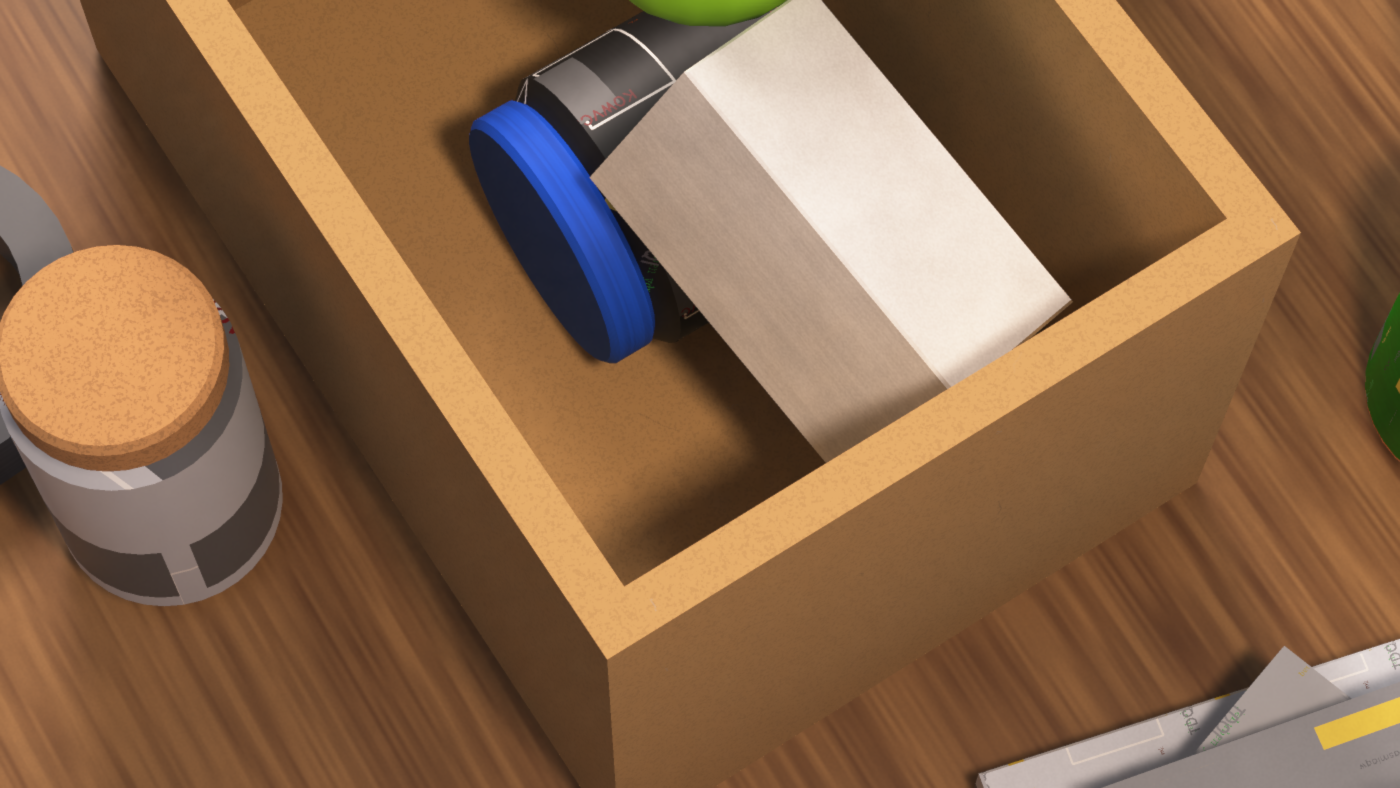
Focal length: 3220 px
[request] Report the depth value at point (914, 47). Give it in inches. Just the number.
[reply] 36.2
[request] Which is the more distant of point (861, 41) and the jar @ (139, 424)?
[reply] point (861, 41)
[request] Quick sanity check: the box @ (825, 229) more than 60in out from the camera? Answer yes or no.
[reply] no
